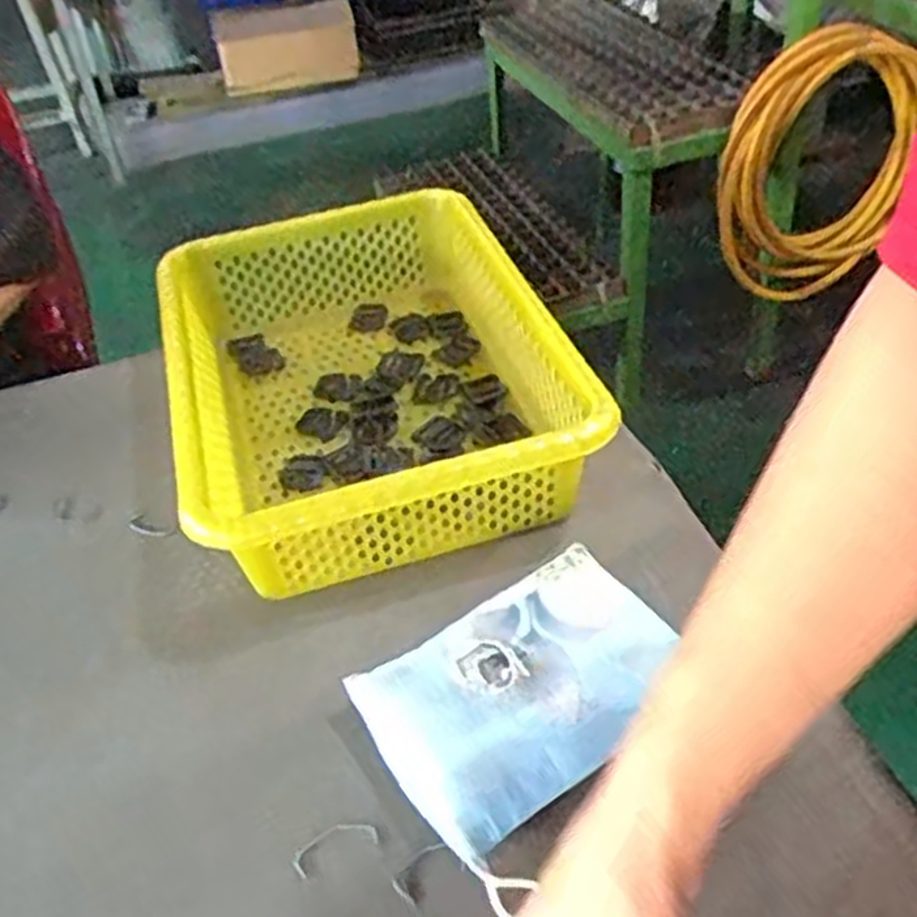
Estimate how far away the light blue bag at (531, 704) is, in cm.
47.7
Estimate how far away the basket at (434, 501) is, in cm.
64.9
